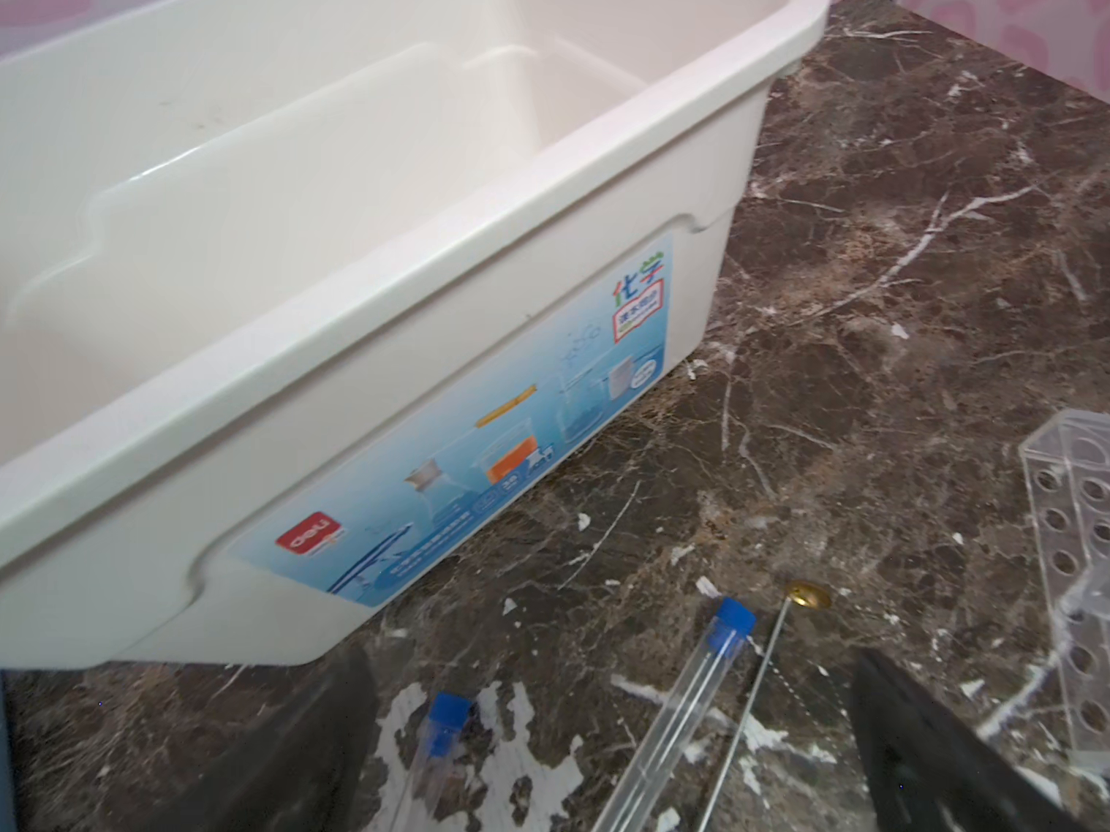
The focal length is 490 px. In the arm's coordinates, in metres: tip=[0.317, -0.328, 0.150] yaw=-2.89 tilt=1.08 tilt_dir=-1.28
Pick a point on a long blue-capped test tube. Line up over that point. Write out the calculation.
Long blue-capped test tube: at (657, 773)
Where the gripper would land: (628, 728)
Error right in the image ≈ 0.011 m
Error up in the image ≈ -0.014 m
Image right, in the arm's axes = (cos(yaw), sin(yaw)) = (cos(-2.89), sin(-2.89)) = (-0.969, -0.249)
Image up, in the arm's axes = (-sin(yaw), cos(yaw)) = (0.249, -0.969)
Move = error right × image right + error up × image up = 0.011 × (-0.969, -0.249) + (-0.014) × (0.249, -0.969) = (-0.014, 0.011) m
Target = tip + move = (0.317, -0.328) + (-0.014, 0.011) = (0.303, -0.317) m
Distance to move = √((-0.014)² + 0.011²) = 0.018 m
Already lined up (within 0.02 m)? 0.018 < 0.02, so yes
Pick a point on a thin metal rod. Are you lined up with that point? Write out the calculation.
Thin metal rod: at (788, 599)
Where the gripper would land: (628, 728)
Error right in the image ≈ 0.076 m
Error up in the image ≈ 0.046 m
Image right, in the arm's axes = (cos(yaw), sin(yaw)) = (cos(-2.89), sin(-2.89)) = (-0.969, -0.249)
Image up, in the arm's axes = (-sin(yaw), cos(yaw)) = (0.249, -0.969)
Move = error right × image right + error up × image up = 0.076 × (-0.969, -0.249) + 0.046 × (0.249, -0.969) = (-0.062, -0.063) m
Target = tip + move = (0.317, -0.328) + (-0.062, -0.063) = (0.255, -0.391) m
Distance to move = √((-0.062)² + (-0.063)²) = 0.088 m
Lined up (within 0.02 m)? 0.088 ≥ 0.02, so no
